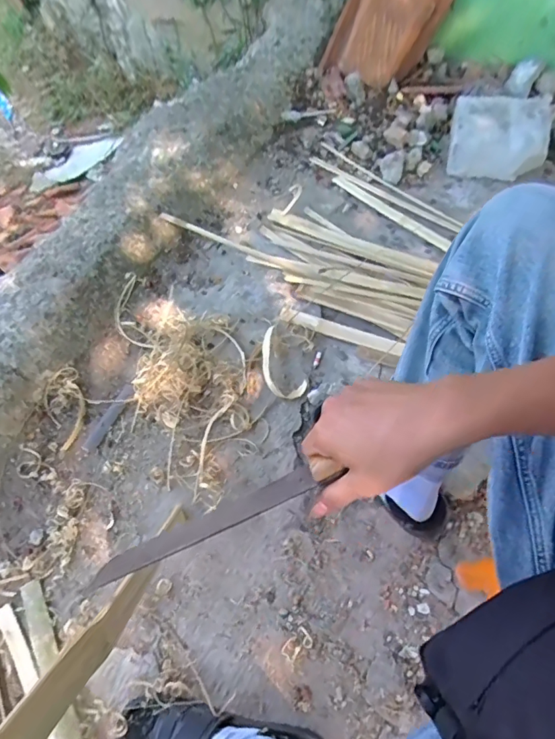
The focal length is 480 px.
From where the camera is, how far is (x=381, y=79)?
1432mm

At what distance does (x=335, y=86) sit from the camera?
140.8 cm

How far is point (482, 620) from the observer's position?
15.00 inches

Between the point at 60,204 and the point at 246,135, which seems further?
the point at 60,204

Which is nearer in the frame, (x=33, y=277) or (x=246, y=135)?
(x=33, y=277)

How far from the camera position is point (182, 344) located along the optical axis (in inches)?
36.87

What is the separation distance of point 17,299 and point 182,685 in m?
0.757

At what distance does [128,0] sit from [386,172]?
5.468 feet

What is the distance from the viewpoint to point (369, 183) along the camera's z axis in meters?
1.229

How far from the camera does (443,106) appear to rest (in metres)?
1.325

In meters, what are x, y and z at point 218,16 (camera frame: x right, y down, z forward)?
(-0.225, -1.350, 1.817)

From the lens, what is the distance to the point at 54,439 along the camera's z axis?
0.890 m

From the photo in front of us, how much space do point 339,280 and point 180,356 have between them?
0.368 m

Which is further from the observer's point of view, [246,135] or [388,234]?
[246,135]

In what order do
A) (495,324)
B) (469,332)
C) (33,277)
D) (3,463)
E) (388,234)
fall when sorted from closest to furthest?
1. (495,324)
2. (469,332)
3. (3,463)
4. (33,277)
5. (388,234)

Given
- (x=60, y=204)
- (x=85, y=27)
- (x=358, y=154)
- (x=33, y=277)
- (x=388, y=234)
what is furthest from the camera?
(x=85, y=27)

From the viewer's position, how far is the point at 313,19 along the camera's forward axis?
1468 millimetres

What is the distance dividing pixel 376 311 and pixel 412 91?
84.1cm

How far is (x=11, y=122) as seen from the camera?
2.234 m

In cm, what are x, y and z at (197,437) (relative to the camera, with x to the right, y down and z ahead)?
(-14.8, 12.6, 87.5)

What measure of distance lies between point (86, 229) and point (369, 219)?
65.6 cm

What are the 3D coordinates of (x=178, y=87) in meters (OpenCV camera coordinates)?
(-0.409, -1.162, 1.959)

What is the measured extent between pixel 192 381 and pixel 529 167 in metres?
0.981
